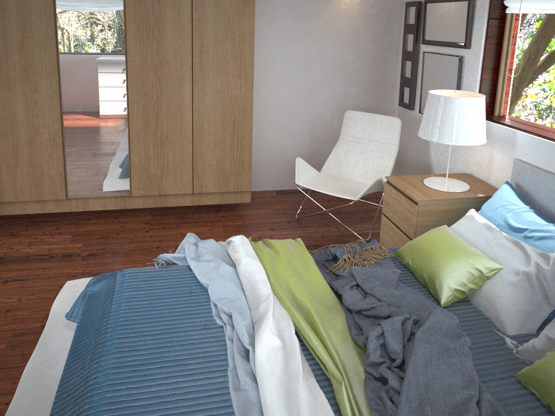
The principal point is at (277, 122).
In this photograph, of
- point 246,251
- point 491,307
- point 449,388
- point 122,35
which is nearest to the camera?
point 449,388

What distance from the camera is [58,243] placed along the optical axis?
3.16 meters

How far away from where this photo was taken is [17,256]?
2.97 meters

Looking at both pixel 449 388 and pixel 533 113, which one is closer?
pixel 449 388

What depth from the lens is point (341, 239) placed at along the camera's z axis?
132 inches

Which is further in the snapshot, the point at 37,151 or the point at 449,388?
the point at 37,151

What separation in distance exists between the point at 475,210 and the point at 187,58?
208 cm

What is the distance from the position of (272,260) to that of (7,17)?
2.28 meters

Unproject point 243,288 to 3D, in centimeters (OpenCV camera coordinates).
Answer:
(-15, 74, 210)

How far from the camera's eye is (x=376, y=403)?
4.60 ft

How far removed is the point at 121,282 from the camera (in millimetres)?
2178

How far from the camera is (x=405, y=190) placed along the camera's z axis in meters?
2.88

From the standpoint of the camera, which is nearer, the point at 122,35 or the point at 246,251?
the point at 246,251

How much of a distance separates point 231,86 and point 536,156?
199cm

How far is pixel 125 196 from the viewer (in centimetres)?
345

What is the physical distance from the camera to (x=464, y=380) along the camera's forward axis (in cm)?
144

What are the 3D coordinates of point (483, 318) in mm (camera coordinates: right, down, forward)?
(865, 827, 1988)

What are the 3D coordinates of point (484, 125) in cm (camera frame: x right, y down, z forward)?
(123, 2, 280)

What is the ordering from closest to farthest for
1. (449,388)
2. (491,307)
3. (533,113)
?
(449,388) < (491,307) < (533,113)

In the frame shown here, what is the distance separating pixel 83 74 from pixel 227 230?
4.85 feet

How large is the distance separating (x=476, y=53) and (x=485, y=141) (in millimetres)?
683

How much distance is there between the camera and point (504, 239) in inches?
88.0

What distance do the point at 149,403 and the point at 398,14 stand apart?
3.59 metres
